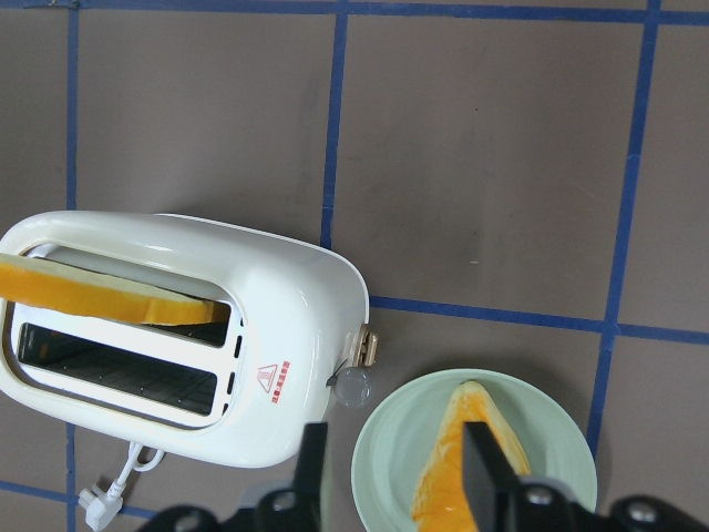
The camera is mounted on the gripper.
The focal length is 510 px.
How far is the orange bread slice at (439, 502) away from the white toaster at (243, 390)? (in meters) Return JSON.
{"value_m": 0.212}
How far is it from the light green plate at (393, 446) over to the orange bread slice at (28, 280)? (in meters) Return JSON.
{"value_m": 0.328}
